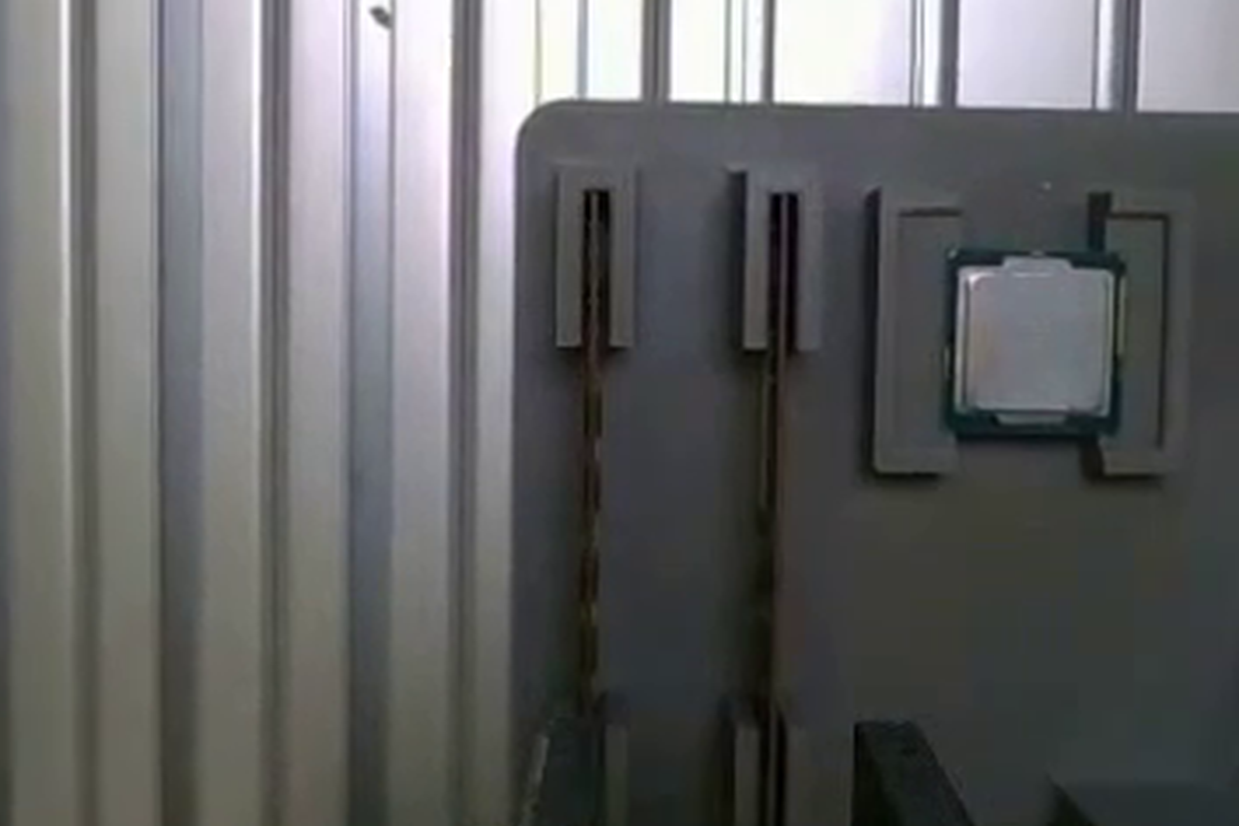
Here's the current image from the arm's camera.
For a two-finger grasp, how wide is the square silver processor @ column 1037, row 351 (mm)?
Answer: 32
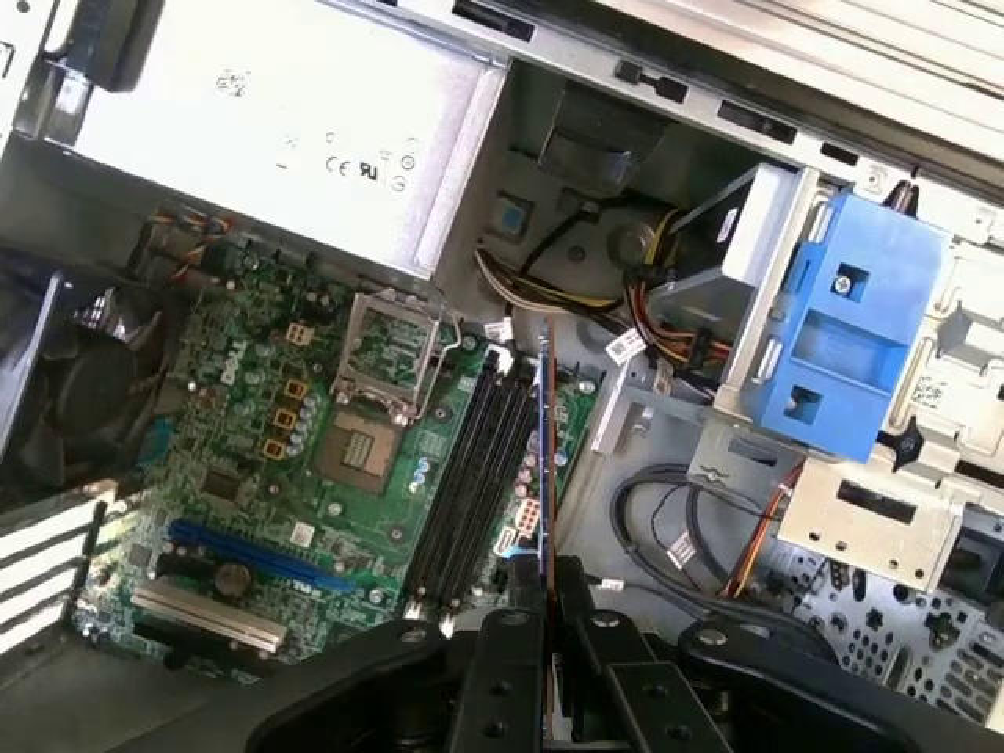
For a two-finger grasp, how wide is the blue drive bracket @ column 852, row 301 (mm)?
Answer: 45
